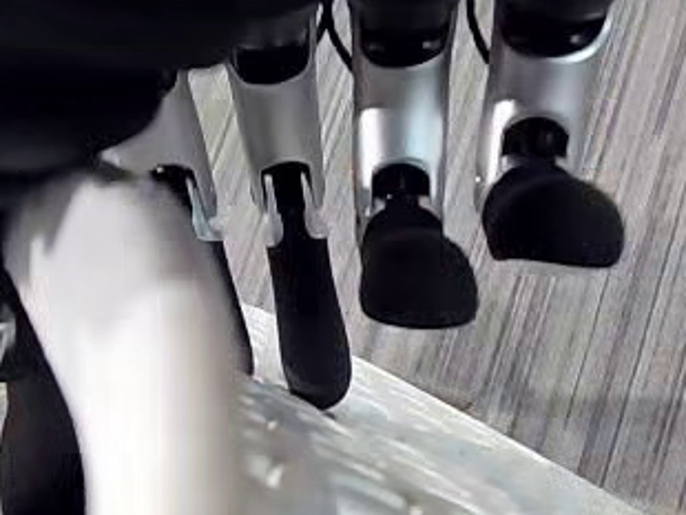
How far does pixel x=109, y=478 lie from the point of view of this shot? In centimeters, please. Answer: 6.0 cm
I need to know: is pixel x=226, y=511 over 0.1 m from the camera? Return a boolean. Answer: False
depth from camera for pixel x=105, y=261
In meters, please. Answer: 0.066 m
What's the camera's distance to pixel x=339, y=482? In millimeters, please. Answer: 99 mm
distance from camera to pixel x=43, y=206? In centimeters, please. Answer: 7.1 cm
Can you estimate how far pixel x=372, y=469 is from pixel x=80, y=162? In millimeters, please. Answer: 74 mm
